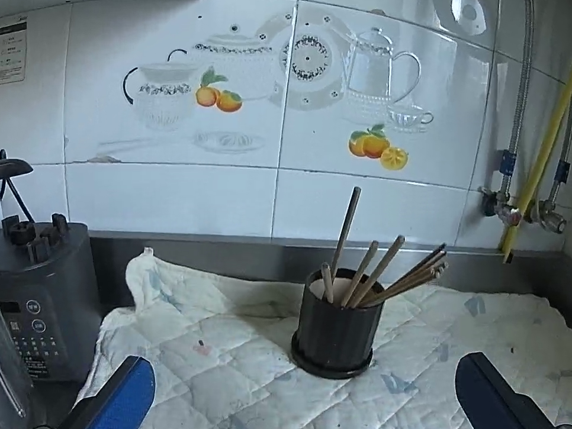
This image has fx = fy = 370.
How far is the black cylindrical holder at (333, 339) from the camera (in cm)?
47.4
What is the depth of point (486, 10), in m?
0.451
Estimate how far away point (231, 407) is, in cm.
38.5
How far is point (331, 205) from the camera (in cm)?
55.9
